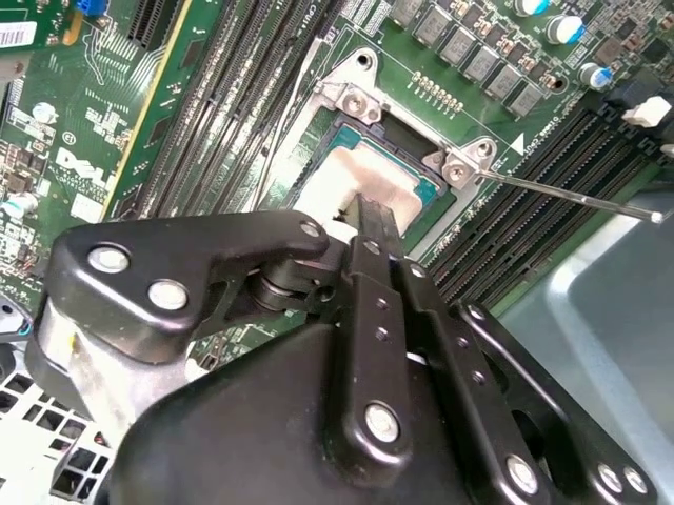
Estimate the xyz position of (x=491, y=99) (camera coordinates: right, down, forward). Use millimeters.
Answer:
(56, -54, 150)

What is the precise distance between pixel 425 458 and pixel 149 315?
50 millimetres

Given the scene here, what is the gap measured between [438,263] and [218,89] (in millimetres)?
113

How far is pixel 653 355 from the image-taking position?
5.26 inches

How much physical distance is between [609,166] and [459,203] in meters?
0.056

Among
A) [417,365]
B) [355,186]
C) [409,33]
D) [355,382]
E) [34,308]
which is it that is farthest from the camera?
[34,308]

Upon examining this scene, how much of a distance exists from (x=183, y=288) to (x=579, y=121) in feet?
0.482

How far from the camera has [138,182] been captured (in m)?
0.160

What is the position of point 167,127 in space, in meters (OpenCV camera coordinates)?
(-0.062, -0.045, 0.154)

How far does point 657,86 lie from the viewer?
13.9 centimetres

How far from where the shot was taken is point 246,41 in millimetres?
142

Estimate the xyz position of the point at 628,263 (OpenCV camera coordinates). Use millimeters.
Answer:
(114, 5, 161)

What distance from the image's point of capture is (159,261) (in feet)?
0.243

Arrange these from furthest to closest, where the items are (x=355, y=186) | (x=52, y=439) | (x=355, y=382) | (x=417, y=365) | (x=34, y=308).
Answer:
1. (x=52, y=439)
2. (x=34, y=308)
3. (x=355, y=186)
4. (x=417, y=365)
5. (x=355, y=382)

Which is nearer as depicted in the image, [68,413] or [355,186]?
[355,186]

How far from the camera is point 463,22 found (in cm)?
13.7

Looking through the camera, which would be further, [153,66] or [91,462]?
[91,462]

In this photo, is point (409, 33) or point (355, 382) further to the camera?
point (409, 33)

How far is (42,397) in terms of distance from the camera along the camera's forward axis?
0.244m

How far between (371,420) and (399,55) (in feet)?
0.412

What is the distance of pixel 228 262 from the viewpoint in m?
0.088

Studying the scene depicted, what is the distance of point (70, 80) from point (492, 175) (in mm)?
159

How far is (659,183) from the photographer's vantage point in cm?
16.2
